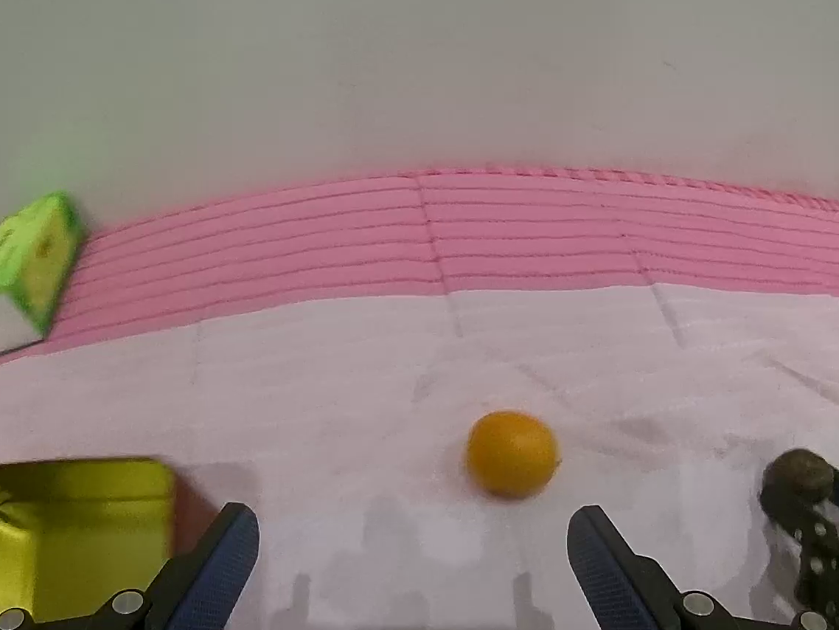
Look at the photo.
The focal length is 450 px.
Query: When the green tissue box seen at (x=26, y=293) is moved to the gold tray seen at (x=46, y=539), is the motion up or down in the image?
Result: down
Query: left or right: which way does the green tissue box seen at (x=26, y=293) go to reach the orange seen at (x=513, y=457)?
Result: right
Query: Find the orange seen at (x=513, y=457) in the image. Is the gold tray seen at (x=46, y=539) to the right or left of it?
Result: left
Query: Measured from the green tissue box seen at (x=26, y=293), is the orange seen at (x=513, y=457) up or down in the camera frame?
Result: down
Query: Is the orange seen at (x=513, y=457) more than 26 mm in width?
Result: yes
